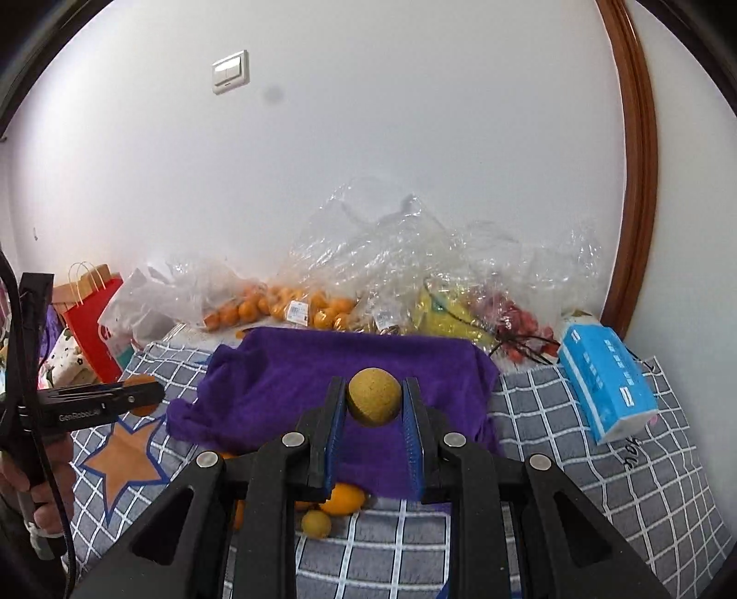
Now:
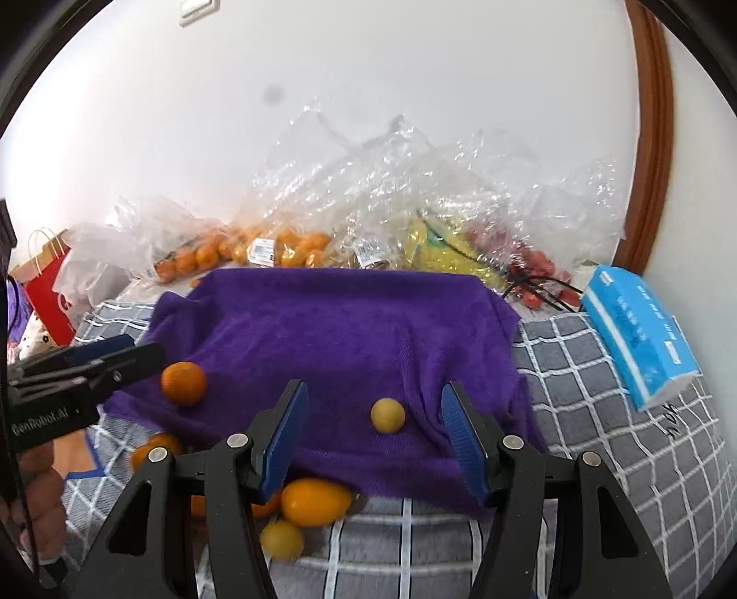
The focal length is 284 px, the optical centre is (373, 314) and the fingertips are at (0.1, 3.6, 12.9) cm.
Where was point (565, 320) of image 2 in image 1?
[540, 371]
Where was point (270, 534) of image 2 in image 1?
[308, 518]
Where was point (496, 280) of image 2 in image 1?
[486, 339]
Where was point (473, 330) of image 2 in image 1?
[461, 382]
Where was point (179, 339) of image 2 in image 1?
[234, 382]
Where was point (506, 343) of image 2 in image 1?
[483, 392]
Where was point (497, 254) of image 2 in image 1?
[487, 319]
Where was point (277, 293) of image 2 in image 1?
[312, 349]
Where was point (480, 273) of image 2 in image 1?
[473, 335]
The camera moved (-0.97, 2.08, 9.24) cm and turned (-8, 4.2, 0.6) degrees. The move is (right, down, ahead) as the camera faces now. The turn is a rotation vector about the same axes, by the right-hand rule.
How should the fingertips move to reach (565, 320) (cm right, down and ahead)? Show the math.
Match in image 1: (540, 371)
Lens distortion: too large to triangulate
Depth by eye ~ 26.1 cm
Right of the camera ~ 21.1 cm
Down from the camera ~ 0.6 cm
From the fingertips = (right, down, depth) - fingertips = (21.1, 0.6, 26.1) - (0.1, 3.6, 12.9) = (21.0, -3.0, 13.2) cm
Between the fingers? no
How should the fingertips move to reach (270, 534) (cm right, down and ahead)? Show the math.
Match in image 1: (308, 518)
Lens distortion: large, but it mostly cancels out here
Without the rotation = (308, 518) rotated by (8, -4.2, -0.6) degrees = (294, 467)
Parallax in y = 467 - 534 = -67 px
Pixels from centre = 467 - 314 = 153 px
Depth = (focal length * move down - pixels from centre * move ahead) / parallax = (284 * 2.08 - 153 * 9.24) / (-67) = (590.72 - 1413.72) / (-67) = -823 / (-67) = 12.3 cm
Right of the camera ~ -6.2 cm
Down from the camera ~ 13.1 cm
From the fingertips = (right, down, depth) - fingertips = (-6.2, 13.1, 12.3) - (0.1, 3.6, 12.9) = (-6.3, 9.5, -0.6) cm
Between the fingers? no
